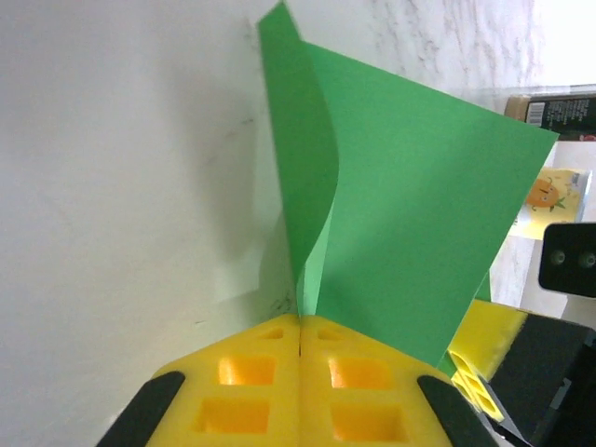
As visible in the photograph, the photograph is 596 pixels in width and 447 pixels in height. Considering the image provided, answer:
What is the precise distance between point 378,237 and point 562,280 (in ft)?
0.515

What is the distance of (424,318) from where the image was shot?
115mm

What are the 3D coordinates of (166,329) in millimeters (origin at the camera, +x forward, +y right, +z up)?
(85, -31, -25)

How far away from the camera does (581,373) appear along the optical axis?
0.555 ft

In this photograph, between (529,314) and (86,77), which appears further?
(529,314)

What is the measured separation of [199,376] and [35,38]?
0.061m

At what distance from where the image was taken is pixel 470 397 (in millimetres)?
180

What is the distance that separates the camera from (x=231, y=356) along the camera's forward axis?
0.227 ft

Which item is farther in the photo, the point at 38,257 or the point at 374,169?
the point at 374,169

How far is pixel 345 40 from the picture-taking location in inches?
4.68

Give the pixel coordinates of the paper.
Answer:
(410, 223)

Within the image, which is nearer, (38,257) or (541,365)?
(38,257)

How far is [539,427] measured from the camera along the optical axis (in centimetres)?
15.7

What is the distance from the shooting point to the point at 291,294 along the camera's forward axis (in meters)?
0.121

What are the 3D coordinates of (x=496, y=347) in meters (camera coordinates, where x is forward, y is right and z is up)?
(0.155, 0.086, -0.054)

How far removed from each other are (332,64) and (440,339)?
3.57 inches

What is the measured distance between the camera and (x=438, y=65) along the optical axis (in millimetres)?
180

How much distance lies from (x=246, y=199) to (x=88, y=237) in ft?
0.132
